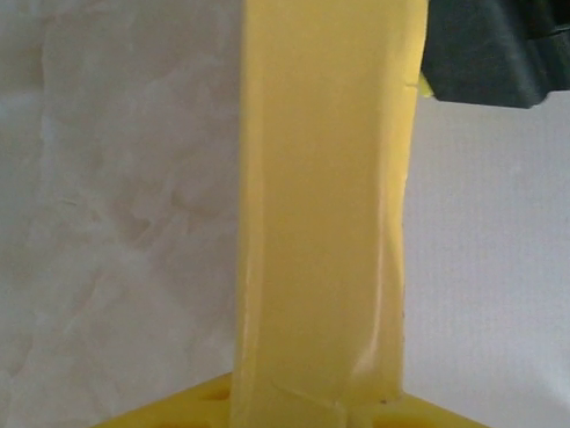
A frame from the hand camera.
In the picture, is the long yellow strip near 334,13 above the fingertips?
yes

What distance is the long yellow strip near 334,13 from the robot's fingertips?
71 millimeters

